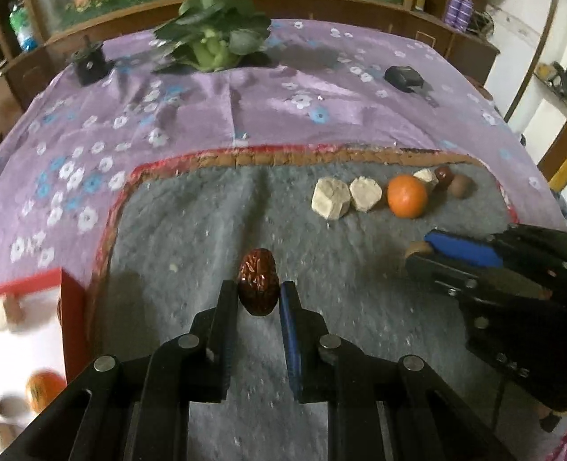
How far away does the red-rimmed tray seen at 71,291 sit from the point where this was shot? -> 13.8 cm
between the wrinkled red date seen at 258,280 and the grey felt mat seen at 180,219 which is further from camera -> the grey felt mat
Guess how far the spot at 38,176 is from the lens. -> 21.7 cm
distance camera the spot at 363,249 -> 19.4 cm
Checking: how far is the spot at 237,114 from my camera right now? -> 27.1 cm
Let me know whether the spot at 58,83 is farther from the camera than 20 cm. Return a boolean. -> true
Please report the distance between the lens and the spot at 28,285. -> 13.3 cm
